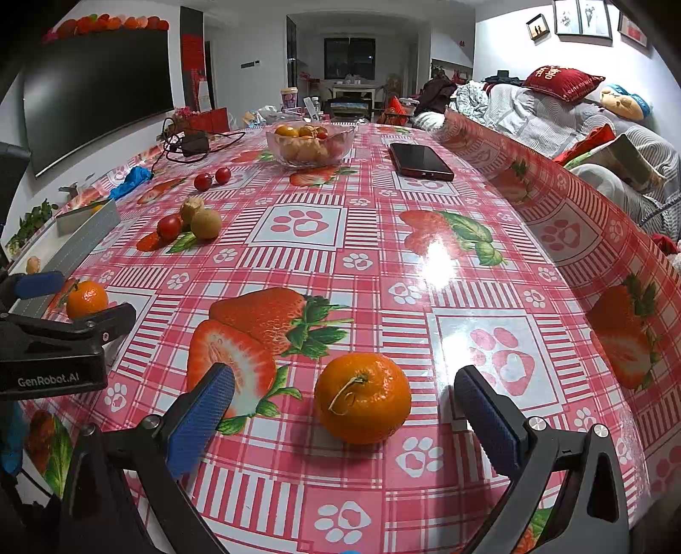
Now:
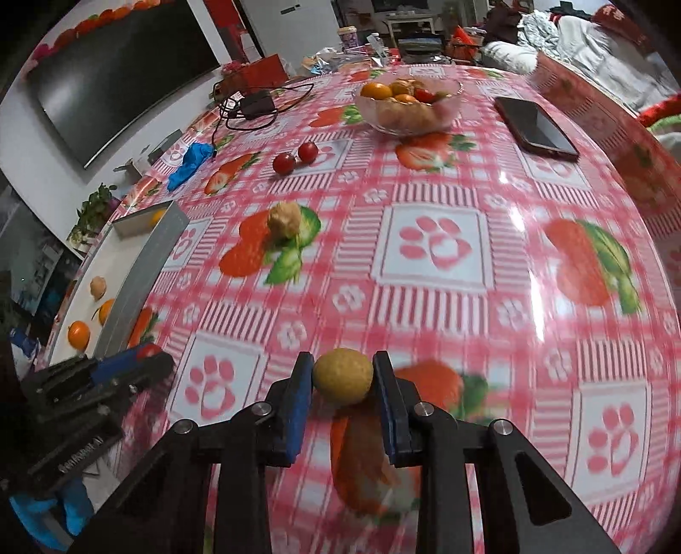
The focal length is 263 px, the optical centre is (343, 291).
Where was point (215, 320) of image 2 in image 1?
[124, 278]
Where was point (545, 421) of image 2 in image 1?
[393, 333]
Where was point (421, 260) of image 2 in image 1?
[285, 232]
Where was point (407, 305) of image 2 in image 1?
[267, 256]
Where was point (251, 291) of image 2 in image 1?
[156, 258]
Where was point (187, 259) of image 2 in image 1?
[112, 243]
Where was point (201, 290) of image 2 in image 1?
[118, 261]
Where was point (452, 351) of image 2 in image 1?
[298, 282]
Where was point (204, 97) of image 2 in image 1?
[153, 137]
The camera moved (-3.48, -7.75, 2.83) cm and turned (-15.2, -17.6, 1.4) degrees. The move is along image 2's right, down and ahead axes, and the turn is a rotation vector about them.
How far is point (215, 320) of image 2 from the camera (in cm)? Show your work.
Match in image 1: (124, 278)
Lens distortion: too large to triangulate
Estimated depth ≈ 17.4 cm
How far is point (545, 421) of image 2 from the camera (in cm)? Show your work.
Match in image 1: (393, 333)
Lens distortion: too large to triangulate
Estimated depth ≈ 9.0 cm
